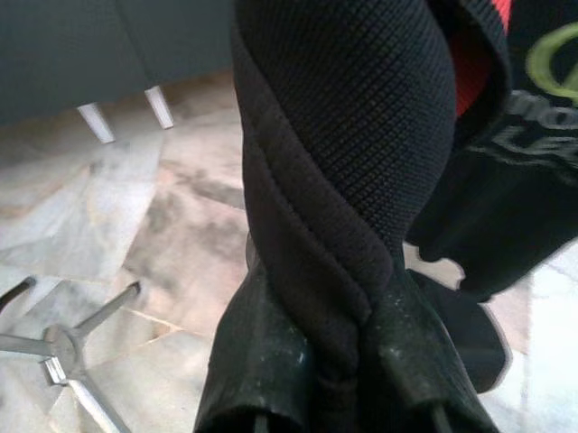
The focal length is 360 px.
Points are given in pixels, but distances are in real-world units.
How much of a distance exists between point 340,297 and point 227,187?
0.926 meters

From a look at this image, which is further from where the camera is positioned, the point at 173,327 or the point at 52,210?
the point at 52,210

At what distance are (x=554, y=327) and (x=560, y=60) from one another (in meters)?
0.656

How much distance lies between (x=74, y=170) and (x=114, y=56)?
396 mm

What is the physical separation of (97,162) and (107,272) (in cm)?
38.2

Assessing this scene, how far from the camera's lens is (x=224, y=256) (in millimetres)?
852

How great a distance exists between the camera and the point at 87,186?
1.022m

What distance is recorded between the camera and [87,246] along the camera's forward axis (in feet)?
2.987

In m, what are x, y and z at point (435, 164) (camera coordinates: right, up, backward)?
(0.025, 0.010, -0.061)

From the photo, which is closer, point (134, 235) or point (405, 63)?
point (405, 63)

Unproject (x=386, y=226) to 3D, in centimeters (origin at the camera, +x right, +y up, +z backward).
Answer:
(1.6, -0.1, -5.9)

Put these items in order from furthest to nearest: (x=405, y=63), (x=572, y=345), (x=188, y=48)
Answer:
1. (x=188, y=48)
2. (x=572, y=345)
3. (x=405, y=63)

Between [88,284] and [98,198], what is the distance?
25.7cm

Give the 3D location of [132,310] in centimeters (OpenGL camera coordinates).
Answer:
(-34.6, -20.0, -80.5)

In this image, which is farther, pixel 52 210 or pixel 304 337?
pixel 52 210

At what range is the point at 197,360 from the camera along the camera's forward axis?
734mm

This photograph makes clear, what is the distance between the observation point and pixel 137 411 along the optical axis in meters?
0.693

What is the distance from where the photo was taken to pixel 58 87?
846 millimetres

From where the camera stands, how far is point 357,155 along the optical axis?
0.055 meters

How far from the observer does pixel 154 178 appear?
1.008 metres

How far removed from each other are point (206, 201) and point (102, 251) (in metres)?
0.284

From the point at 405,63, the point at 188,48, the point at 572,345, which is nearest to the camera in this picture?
the point at 405,63

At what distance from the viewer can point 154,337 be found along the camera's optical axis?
2.515 ft
